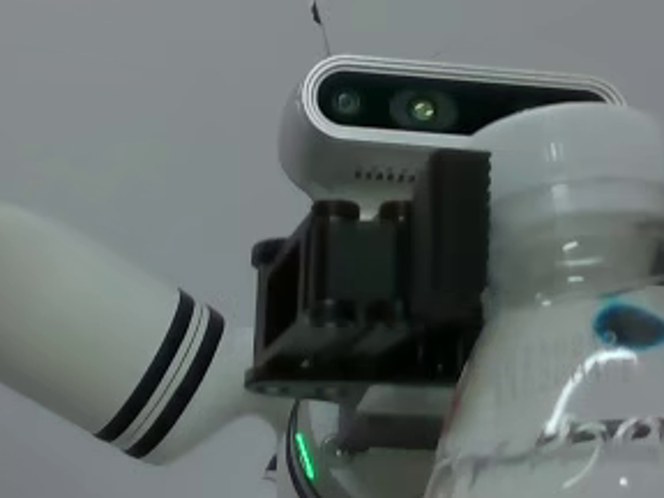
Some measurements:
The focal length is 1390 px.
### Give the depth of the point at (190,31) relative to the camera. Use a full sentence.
In camera coordinates, the point at (190,31) has a depth of 81.9 cm.

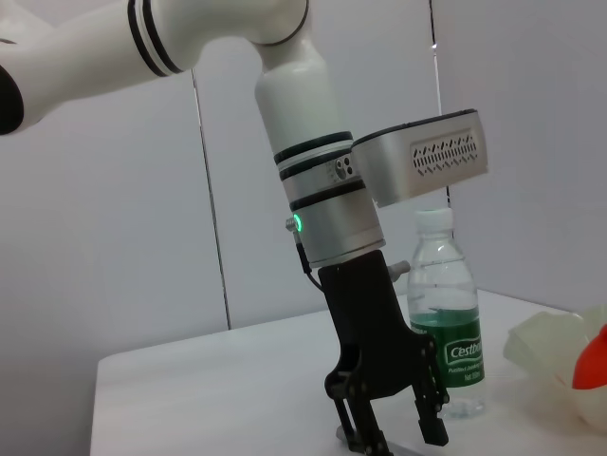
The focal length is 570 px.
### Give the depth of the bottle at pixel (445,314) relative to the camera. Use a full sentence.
In camera coordinates, the bottle at pixel (445,314) has a depth of 48.0 cm.

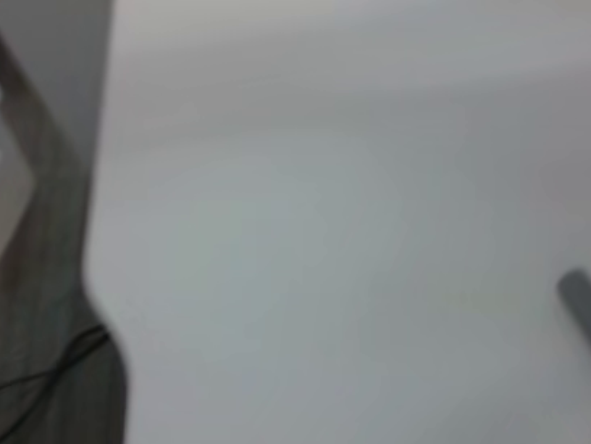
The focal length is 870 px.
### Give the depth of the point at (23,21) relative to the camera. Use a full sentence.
In camera coordinates, the point at (23,21) has a depth of 80.1 cm.

